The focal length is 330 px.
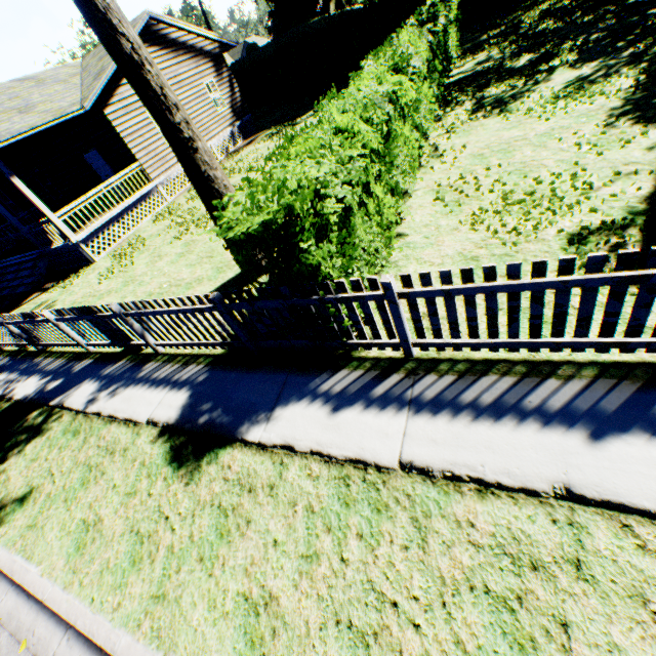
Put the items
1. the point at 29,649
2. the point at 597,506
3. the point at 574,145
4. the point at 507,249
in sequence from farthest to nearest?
the point at 574,145, the point at 507,249, the point at 29,649, the point at 597,506

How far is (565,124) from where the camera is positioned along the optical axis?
7.14 m

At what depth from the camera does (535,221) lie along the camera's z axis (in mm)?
5230

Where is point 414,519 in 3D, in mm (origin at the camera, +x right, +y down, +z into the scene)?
(757, 1671, 2867)

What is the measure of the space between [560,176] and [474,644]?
268 inches

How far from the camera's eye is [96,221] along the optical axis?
13.6 m

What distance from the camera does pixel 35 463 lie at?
5375 mm

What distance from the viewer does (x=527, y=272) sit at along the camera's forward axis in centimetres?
455

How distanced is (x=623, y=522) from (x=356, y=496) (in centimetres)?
205

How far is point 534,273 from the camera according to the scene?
9.55 ft

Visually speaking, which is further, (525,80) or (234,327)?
(525,80)

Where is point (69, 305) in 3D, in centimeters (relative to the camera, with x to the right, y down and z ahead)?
(-853, -73, 1080)

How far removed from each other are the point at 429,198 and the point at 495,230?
7.01 ft

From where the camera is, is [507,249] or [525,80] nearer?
[507,249]

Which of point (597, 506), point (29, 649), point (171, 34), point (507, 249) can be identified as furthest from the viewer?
point (171, 34)

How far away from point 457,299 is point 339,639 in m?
3.92

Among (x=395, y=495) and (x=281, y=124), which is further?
(x=281, y=124)

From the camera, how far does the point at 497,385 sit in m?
3.45

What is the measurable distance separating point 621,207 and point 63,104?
18242 mm

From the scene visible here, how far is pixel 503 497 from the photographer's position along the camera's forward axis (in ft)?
9.00

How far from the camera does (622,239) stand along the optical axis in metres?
4.34

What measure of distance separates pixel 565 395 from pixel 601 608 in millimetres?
1629

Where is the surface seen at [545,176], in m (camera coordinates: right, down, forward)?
(3.99, -2.77, 6.01)
